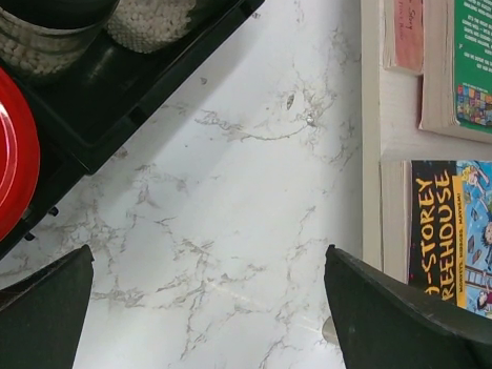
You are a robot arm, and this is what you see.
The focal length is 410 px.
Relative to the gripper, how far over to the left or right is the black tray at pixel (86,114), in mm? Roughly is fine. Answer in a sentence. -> Measured sideways from the fingers, the position of the black tray is 74 millimeters left.
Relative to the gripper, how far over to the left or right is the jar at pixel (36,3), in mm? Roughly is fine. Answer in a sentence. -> Measured sideways from the fingers, the position of the jar at pixel (36,3) is 59 millimeters left.
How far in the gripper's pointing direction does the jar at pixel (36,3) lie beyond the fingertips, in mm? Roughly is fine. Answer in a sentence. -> Moving straight along its axis, the tool tip reaches the level of the jar at pixel (36,3) after 64 millimeters.
